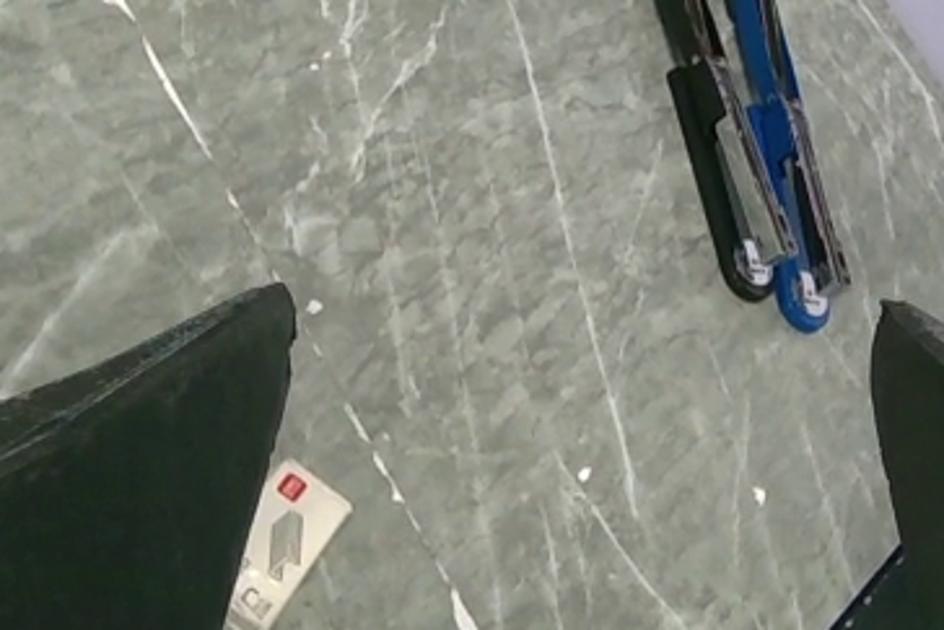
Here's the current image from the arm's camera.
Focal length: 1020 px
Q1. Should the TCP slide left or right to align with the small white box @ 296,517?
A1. left

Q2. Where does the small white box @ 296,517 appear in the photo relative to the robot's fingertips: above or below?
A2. below

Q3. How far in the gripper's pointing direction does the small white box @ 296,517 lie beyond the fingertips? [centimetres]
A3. approx. 6.5 cm

